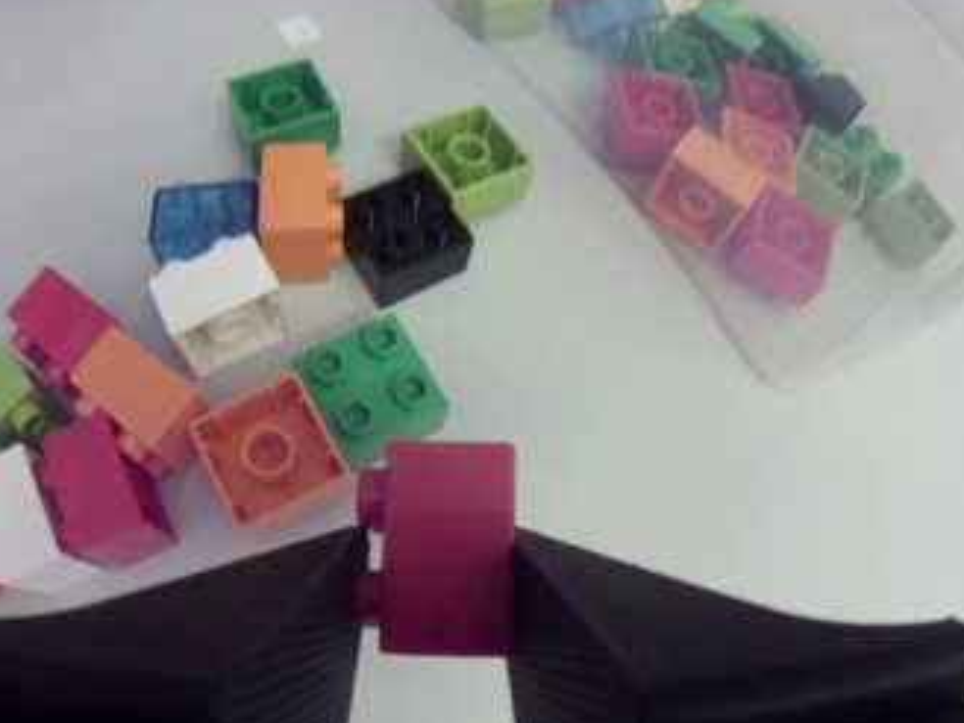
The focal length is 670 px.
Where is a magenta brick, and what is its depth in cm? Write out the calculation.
Position in the image: (442, 548)
Edges: (436, 442), (436, 653)
Size in the image = 653 - 442 = 211 px
Actual size ~ 3.0 cm
Depth = focal length * actual size / size in the image = 670 * 3.0 / 211 = 9.5 cm
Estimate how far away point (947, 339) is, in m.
0.232
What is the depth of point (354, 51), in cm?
25.2
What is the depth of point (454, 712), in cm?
16.0
